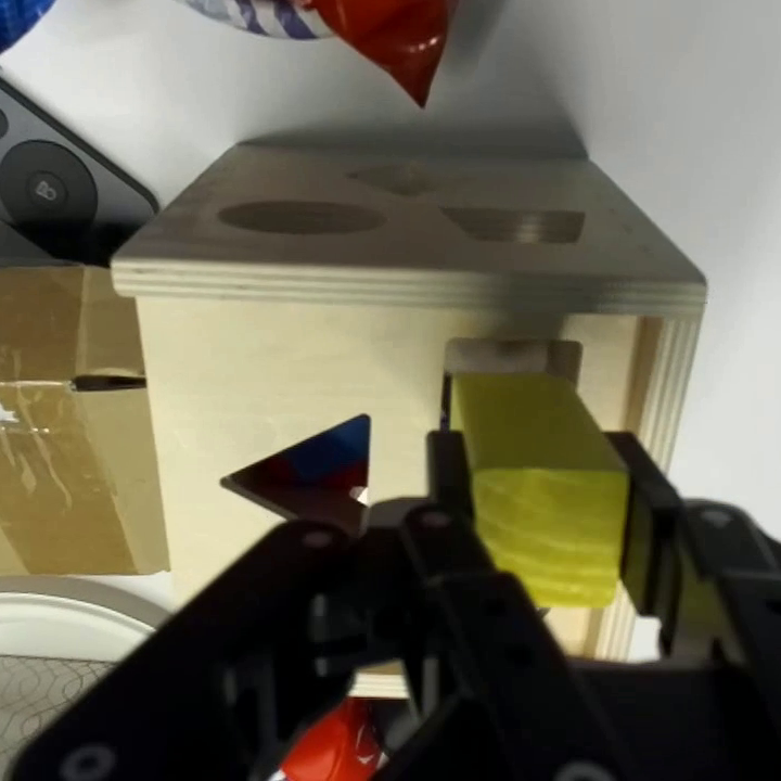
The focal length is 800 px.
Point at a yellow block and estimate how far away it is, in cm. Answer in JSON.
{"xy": [551, 481], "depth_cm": 14.2}
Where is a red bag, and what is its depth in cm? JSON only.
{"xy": [401, 34], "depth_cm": 23.6}
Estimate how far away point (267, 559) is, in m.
0.114
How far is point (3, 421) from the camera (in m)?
0.281
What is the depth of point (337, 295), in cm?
18.9
